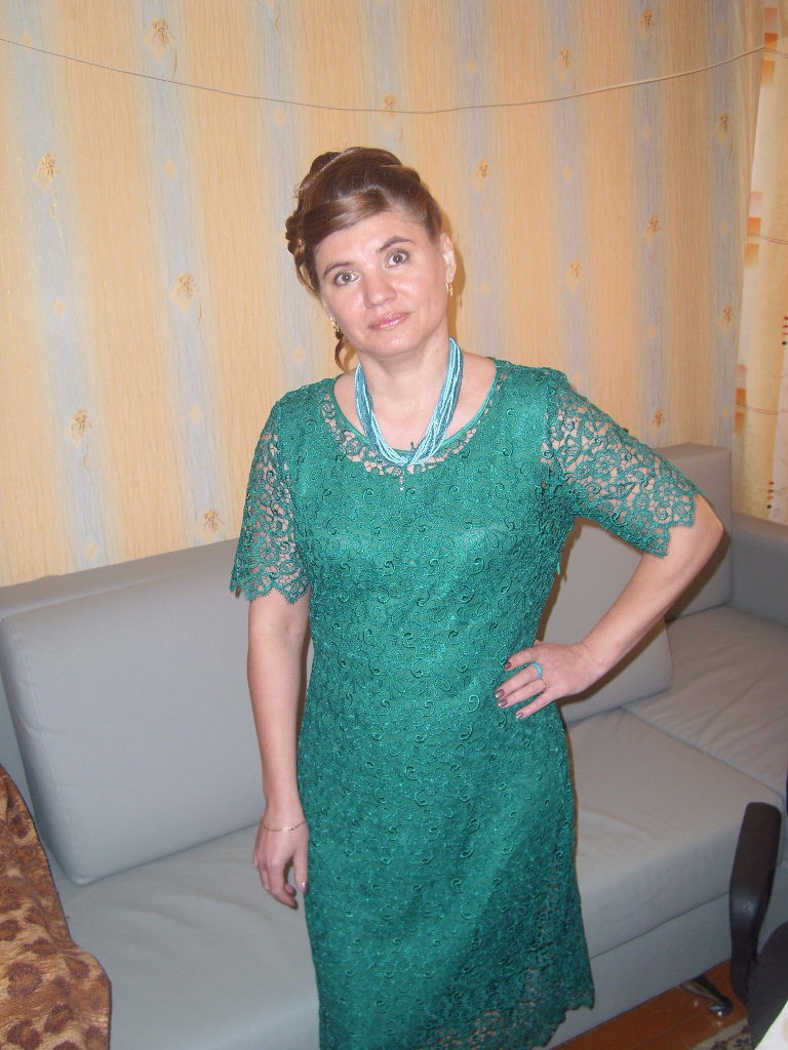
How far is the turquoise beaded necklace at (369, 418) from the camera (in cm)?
131.0
